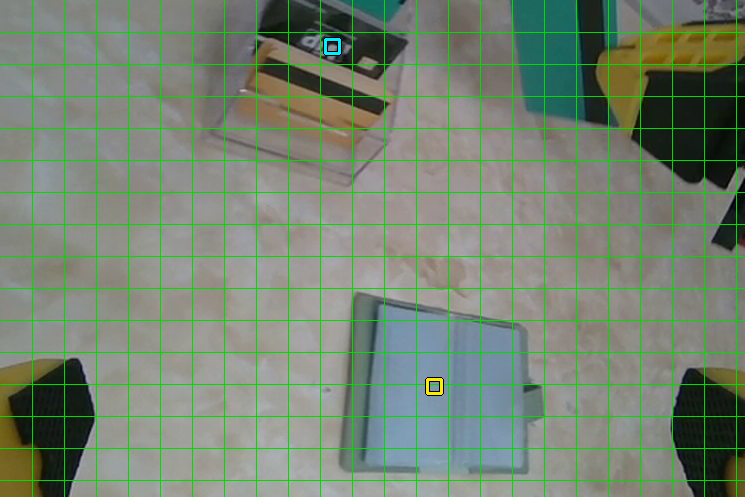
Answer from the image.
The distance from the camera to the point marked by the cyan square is 373 mm.
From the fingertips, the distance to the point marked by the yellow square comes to 322 mm.
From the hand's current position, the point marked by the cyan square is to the left.
